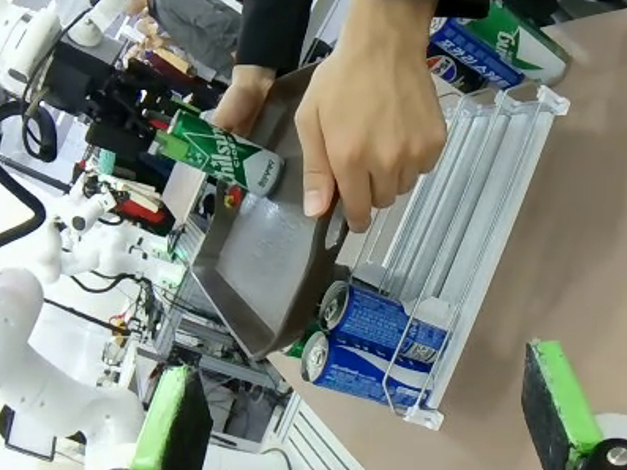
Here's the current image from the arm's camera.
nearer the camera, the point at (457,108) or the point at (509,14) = point at (509,14)
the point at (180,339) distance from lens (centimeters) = 309.0
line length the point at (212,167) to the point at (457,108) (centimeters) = 34.4
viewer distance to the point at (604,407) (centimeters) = 39.4
